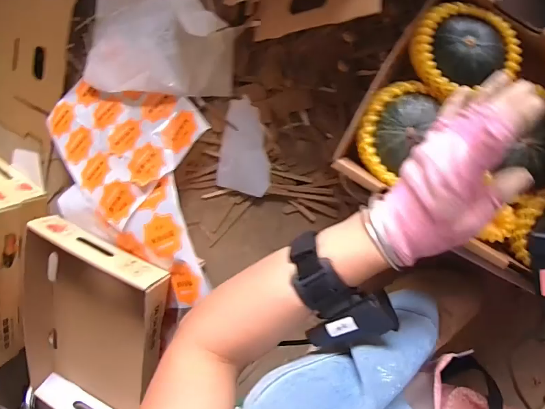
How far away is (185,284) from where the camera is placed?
1.744ft

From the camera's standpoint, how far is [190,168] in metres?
0.601

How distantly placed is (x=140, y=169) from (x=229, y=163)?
4.89 inches

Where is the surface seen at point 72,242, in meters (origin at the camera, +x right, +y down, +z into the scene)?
(-0.268, 0.049, 0.506)

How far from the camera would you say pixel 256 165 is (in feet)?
1.846

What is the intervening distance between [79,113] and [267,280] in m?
0.450

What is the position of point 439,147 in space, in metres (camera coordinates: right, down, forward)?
(0.121, -0.042, 0.288)

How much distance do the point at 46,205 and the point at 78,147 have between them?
149 mm

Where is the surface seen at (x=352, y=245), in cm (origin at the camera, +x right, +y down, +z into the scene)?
(6.0, 3.1, 31.3)

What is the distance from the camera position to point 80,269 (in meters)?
0.567

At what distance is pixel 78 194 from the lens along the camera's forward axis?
1.857 ft

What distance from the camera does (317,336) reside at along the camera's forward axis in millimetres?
344

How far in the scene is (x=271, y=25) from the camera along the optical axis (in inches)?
18.97

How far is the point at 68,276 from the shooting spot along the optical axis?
0.579 metres

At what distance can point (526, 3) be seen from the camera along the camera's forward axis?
37.6cm
